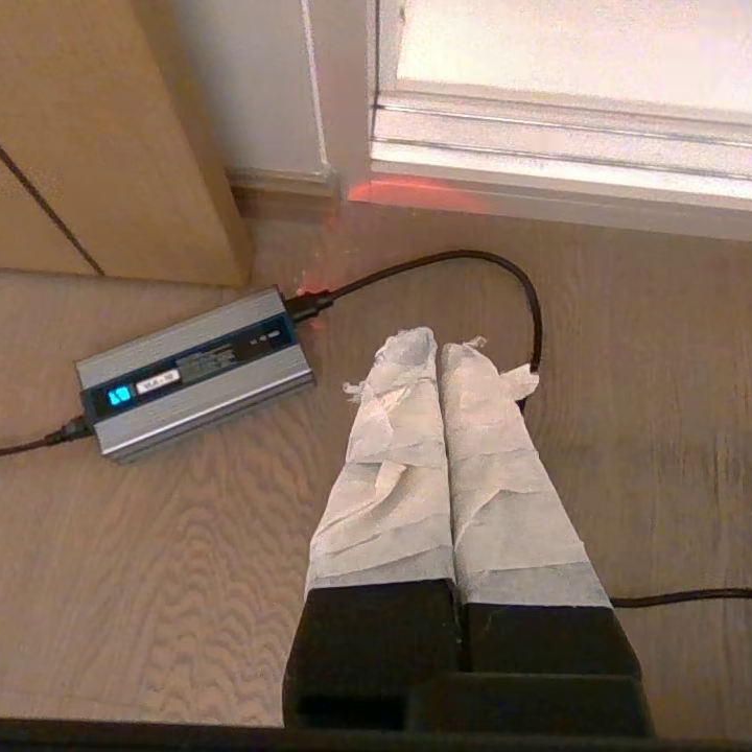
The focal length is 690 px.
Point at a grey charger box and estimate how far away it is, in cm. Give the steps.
Pixel: (200, 372)
Opposite edges: (87, 417), (295, 336)
Size in the image = sqrt((295 - 87)^2 + (417 - 336)^2) = 223 px
Real size ≈ 22.7 cm
Distance from the camera = focal length * real size / size in the image = 690 * 22.7 / 223 = 70.2 cm
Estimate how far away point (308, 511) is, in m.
0.720
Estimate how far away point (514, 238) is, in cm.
81.6
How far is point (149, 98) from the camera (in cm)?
48.1
